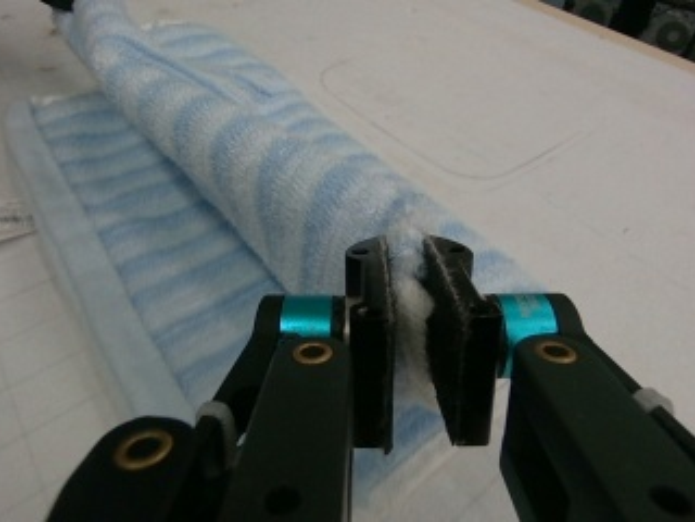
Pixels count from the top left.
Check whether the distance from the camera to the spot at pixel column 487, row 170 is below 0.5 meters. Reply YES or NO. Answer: YES.
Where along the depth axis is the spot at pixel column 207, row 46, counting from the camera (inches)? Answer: ~11.6 inches.
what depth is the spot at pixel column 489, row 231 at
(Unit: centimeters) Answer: ~21.1 centimeters.
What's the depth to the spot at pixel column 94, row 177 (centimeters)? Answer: ~22.4 centimeters.
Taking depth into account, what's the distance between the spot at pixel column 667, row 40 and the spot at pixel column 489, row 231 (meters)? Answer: ~1.662 meters.
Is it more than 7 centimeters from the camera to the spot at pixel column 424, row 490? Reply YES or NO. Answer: YES.
